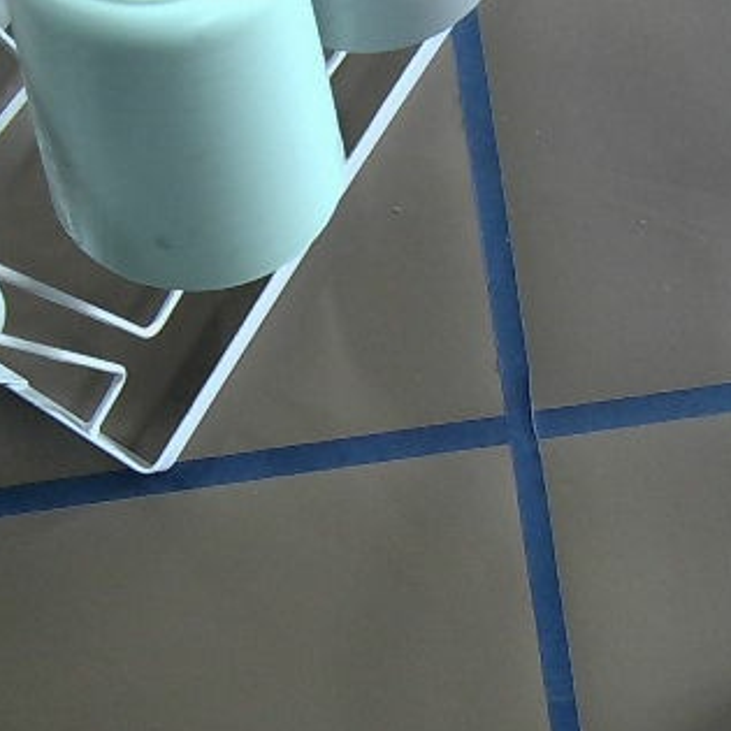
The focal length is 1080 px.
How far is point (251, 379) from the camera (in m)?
0.362
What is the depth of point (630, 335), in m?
0.360
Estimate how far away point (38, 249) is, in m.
0.361
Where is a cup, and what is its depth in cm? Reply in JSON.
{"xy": [165, 31], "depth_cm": 20.8}
